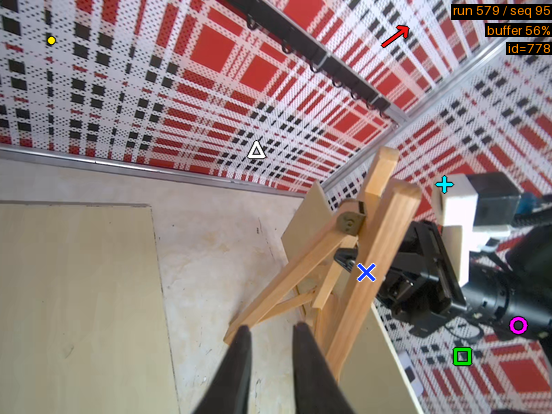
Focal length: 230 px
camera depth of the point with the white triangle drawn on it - 29.9 inches
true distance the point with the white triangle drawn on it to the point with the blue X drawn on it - 25.9 inches
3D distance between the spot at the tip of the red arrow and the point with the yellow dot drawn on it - 27.3 inches
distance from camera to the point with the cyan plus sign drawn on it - 7.4 inches
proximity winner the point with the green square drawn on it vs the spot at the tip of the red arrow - the spot at the tip of the red arrow
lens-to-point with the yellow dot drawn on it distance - 14.1 inches
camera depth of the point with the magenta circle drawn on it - 8.6 inches
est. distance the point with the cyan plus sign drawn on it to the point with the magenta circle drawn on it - 5.9 inches
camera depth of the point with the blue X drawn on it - 5.9 inches
